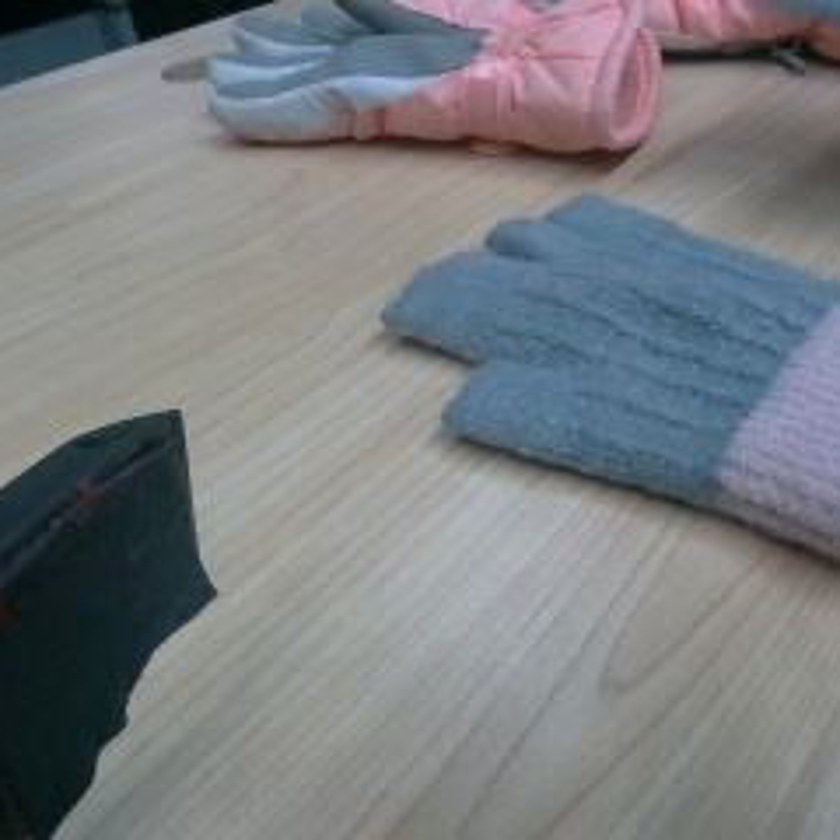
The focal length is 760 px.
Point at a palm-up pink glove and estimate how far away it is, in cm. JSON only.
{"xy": [502, 75], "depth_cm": 28.5}
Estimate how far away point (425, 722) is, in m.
0.131
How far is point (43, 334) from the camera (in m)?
0.233
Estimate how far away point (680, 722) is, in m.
0.129
